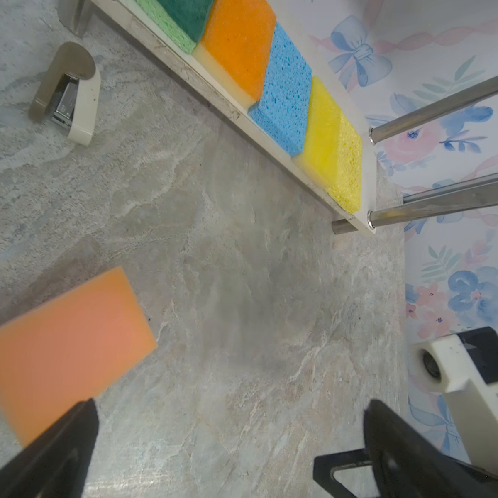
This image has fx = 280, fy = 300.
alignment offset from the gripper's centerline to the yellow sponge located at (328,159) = right by 130 mm, then up by 31 mm
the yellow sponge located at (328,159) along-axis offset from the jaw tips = 303 mm
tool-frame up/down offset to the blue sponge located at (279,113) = up by 82 mm
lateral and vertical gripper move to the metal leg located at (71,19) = left by 127 mm, then up by 148 mm
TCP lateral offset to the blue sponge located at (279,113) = right by 57 mm
